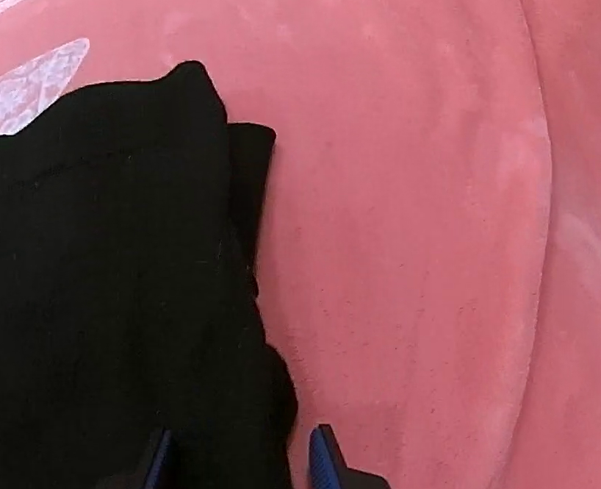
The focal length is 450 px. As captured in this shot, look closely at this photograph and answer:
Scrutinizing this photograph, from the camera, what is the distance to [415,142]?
0.220 metres

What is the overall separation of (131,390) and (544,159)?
0.231 m

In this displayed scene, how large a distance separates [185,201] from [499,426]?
0.461 ft

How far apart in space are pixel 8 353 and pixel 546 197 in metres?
0.248

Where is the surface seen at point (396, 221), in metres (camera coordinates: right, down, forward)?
(0.040, -0.010, 0.188)

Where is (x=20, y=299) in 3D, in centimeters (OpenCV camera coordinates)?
(-10.5, 1.8, 14.8)

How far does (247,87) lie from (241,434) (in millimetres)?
198

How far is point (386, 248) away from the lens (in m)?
0.179

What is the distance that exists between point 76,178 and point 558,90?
0.995 feet

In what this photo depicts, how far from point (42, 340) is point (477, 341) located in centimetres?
15.7

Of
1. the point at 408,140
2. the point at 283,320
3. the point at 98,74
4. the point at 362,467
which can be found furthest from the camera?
the point at 98,74

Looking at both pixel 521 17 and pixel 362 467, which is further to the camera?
pixel 521 17

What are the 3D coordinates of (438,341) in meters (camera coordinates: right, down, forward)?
(0.050, 0.033, 0.155)

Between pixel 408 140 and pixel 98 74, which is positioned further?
pixel 98 74

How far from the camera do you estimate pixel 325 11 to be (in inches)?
12.42

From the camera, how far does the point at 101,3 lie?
38.7cm

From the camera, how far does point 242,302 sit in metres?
0.151

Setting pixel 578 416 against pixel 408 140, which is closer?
pixel 578 416

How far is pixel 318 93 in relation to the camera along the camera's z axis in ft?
0.808

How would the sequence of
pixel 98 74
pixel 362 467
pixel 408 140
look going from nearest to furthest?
pixel 362 467, pixel 408 140, pixel 98 74

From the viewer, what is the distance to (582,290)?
0.577ft

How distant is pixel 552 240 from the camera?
0.621 feet

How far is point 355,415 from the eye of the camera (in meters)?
0.139
